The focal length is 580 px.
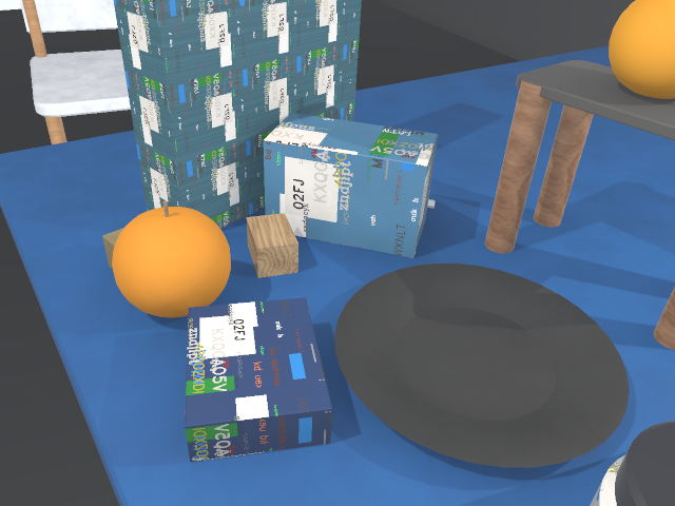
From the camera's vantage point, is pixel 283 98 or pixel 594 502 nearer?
pixel 594 502

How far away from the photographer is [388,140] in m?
0.443

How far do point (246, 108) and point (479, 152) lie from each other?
295mm

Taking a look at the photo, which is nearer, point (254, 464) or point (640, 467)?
point (640, 467)

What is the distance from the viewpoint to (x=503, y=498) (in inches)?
11.16

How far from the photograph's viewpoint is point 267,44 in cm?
43.6

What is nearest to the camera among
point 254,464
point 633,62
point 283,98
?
point 254,464

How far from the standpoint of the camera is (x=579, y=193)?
1.847 feet

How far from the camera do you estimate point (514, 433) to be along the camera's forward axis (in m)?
0.304

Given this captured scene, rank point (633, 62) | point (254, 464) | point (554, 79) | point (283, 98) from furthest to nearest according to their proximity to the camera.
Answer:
1. point (283, 98)
2. point (554, 79)
3. point (633, 62)
4. point (254, 464)

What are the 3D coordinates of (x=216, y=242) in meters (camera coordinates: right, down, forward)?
(-0.076, -0.006, 0.362)

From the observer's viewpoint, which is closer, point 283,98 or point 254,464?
point 254,464

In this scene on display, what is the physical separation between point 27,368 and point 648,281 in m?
1.213

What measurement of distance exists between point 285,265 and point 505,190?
176 mm

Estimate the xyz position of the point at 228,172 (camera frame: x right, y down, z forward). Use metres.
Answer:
(-0.087, -0.064, 0.459)

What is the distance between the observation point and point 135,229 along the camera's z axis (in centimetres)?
35.2

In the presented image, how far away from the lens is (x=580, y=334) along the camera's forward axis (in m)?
0.369

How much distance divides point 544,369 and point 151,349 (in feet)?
0.796

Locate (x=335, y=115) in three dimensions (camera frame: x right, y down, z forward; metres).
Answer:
(-0.001, -0.127, 0.531)

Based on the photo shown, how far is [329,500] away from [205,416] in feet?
0.238

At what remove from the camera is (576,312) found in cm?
38.5

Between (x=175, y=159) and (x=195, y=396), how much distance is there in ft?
0.632

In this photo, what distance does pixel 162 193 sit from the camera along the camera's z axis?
448 millimetres
